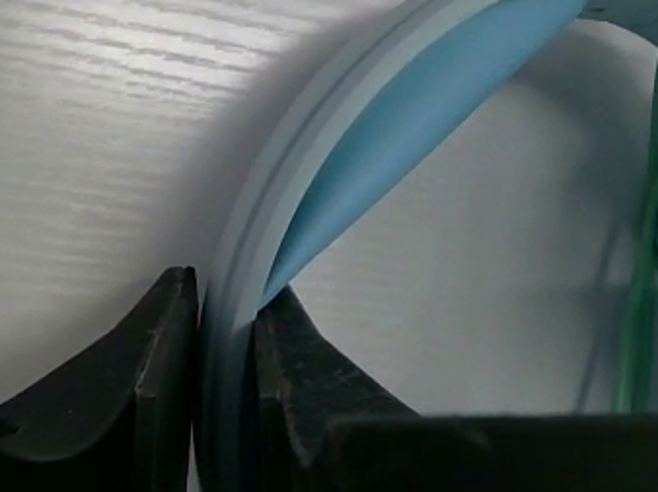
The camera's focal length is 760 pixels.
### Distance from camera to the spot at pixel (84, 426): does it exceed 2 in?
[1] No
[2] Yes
2

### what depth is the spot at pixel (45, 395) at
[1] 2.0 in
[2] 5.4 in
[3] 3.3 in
3

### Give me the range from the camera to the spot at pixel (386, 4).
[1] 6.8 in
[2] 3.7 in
1

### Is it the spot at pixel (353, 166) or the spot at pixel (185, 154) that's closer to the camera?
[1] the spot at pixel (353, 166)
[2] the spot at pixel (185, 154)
1

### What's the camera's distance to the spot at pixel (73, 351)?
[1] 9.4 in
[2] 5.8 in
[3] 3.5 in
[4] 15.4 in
2

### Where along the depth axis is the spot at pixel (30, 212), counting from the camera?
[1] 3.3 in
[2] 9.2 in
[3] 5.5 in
3

